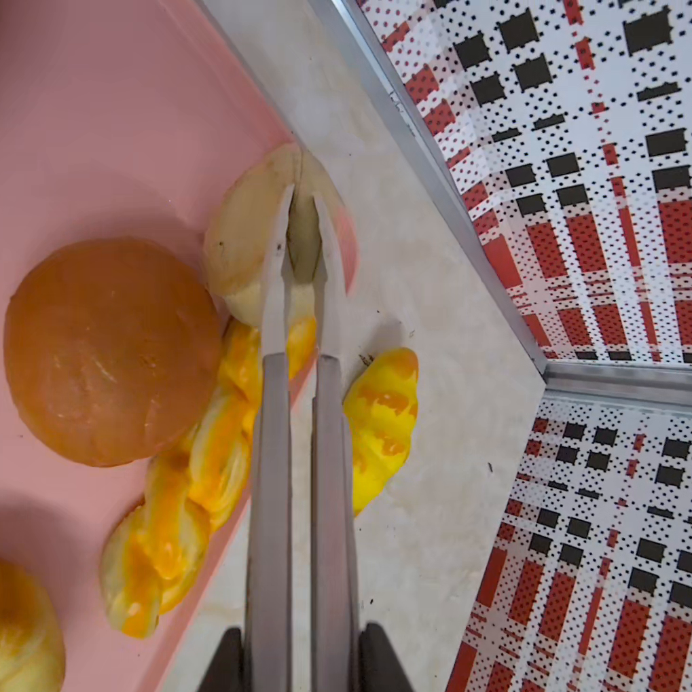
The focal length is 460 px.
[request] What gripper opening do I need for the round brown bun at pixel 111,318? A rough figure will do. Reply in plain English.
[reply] Measured across, the round brown bun at pixel 111,318 comes to 8 cm.
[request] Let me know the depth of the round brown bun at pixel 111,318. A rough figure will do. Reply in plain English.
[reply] From the lens, the round brown bun at pixel 111,318 is about 17 cm away.
